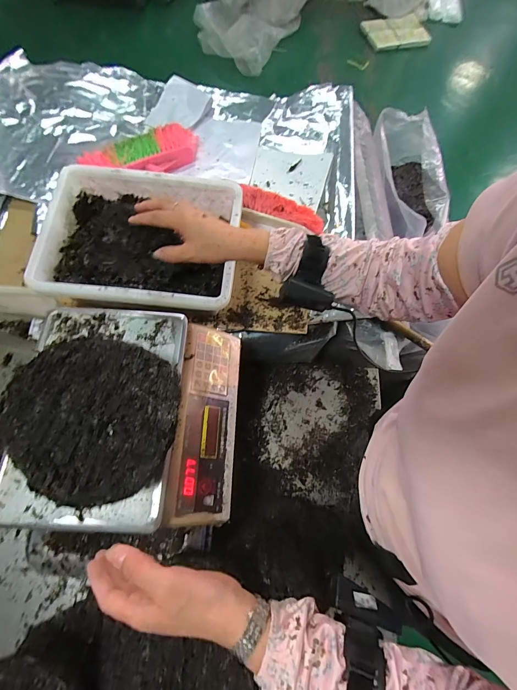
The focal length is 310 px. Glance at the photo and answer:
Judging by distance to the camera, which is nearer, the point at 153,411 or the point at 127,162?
the point at 153,411

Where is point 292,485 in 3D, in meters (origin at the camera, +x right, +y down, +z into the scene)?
(0.076, 0.313, 0.693)

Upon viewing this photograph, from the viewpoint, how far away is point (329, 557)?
0.57 m

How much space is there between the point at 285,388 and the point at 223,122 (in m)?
0.77

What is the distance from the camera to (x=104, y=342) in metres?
0.42

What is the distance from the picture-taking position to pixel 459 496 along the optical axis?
237mm

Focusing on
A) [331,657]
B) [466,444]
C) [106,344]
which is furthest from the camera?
[106,344]

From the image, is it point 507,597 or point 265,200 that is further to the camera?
point 265,200

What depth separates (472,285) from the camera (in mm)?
289

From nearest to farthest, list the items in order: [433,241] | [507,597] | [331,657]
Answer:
[507,597] → [331,657] → [433,241]

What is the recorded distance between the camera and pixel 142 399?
39.1cm

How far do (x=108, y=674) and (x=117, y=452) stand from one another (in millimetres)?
293

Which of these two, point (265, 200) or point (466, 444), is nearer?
point (466, 444)

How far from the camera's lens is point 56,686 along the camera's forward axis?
38.4 centimetres

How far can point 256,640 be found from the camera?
269 millimetres

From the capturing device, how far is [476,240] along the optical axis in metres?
0.27

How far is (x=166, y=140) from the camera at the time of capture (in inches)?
30.39

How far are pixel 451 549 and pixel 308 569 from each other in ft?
1.25

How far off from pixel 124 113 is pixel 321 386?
92.2 centimetres

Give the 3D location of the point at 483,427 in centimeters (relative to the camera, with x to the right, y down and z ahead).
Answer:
(16.4, 6.1, 22.7)

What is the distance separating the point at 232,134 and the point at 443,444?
91.6 cm

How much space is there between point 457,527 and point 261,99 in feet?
3.45

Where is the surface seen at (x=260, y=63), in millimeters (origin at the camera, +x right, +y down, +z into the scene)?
(13, -1912, 2101)
